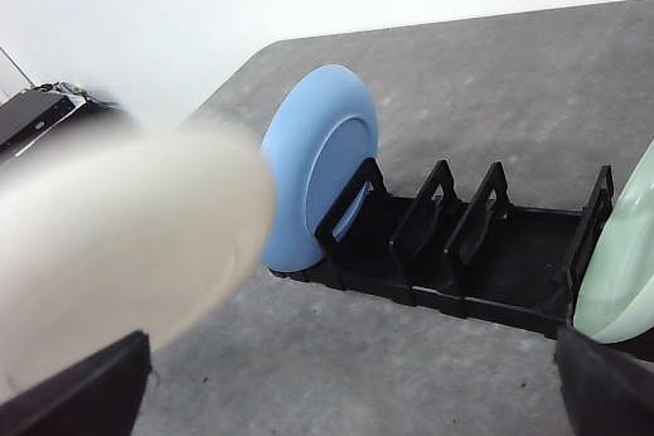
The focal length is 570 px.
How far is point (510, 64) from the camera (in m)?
0.712
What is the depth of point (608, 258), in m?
0.431
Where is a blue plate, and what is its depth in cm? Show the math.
Location: (321, 134)
Endpoints: (263, 254), (356, 75)
Span in pixels = √((356 − 263)² + (254 − 75)²) = 202 px
True span ≈ 18.0 cm
Depth = focal length × true span / span in pixels = 570 × 18.0 / 202 = 50.8 cm
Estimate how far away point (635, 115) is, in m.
0.556
